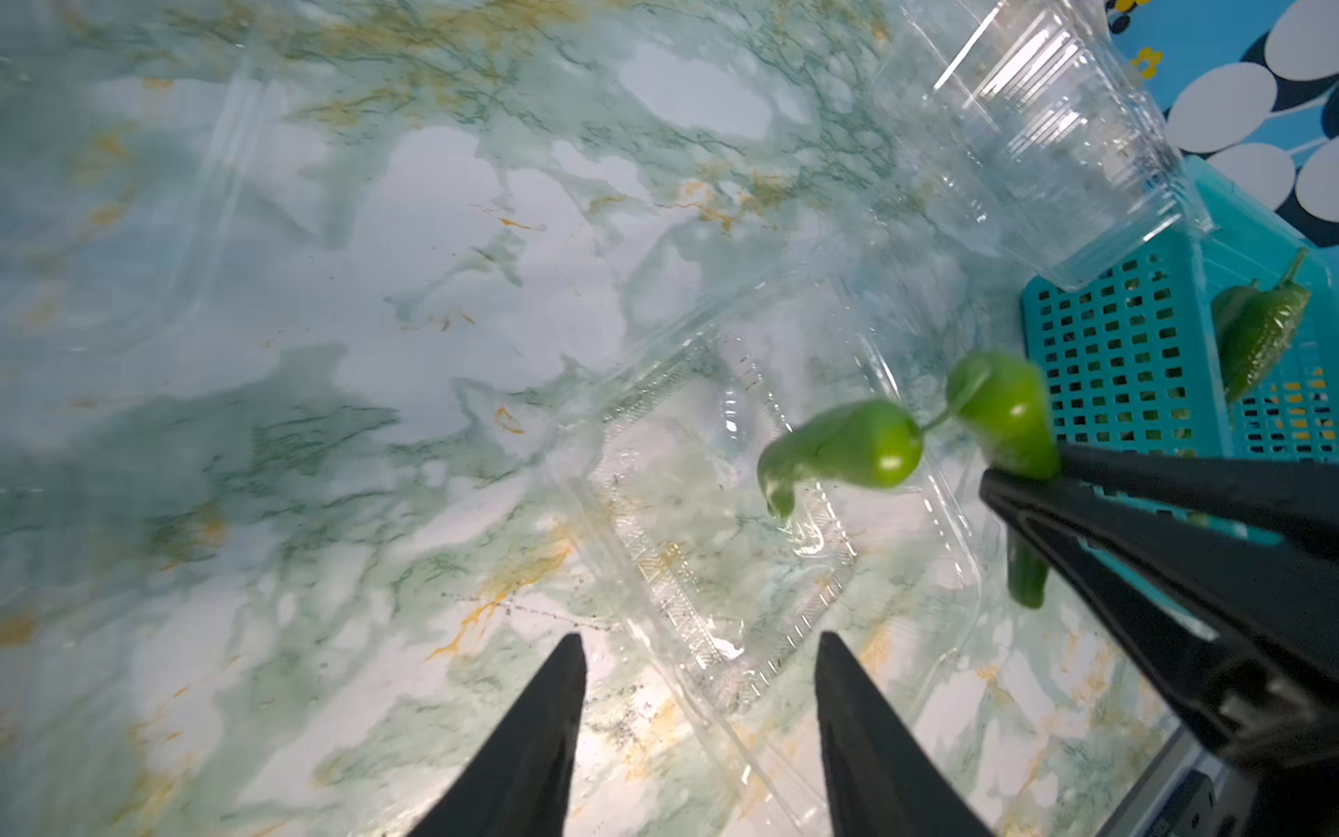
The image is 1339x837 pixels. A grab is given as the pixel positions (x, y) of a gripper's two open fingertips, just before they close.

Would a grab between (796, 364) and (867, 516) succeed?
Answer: Yes

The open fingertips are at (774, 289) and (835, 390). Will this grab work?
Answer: No

